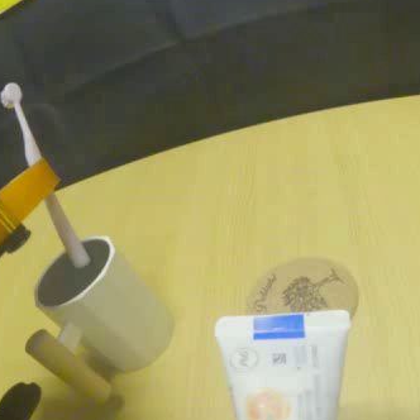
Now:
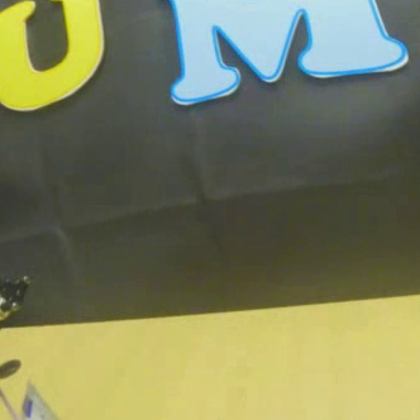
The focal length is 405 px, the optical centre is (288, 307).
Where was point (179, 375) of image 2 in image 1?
[188, 194]
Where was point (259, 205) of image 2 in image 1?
[239, 40]
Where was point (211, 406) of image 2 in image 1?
[225, 210]
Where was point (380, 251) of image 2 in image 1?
[364, 67]
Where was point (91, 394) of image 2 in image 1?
[106, 231]
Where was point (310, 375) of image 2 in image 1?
[316, 170]
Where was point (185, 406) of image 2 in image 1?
[200, 216]
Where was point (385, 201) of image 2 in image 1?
[362, 22]
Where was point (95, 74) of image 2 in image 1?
out of view
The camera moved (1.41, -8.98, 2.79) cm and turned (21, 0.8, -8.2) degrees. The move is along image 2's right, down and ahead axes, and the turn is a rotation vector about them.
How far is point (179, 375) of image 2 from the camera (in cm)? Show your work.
Match in image 1: (188, 194)
Lens distortion: too large to triangulate
Depth ≈ 47.9 cm
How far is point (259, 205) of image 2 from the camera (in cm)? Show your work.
Match in image 1: (239, 40)
Lens distortion: too large to triangulate
Depth ≈ 60.5 cm
